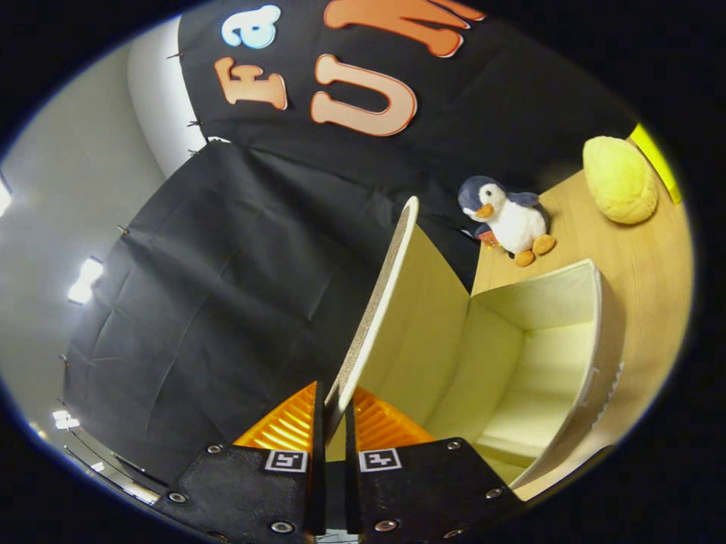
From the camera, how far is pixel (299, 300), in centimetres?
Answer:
81.6cm
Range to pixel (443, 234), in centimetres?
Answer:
94.9cm
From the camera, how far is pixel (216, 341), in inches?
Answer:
27.5in
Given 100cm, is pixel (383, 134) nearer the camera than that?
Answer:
yes
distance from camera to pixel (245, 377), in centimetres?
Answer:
67.7cm
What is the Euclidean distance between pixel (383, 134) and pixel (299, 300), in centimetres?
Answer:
68.3cm
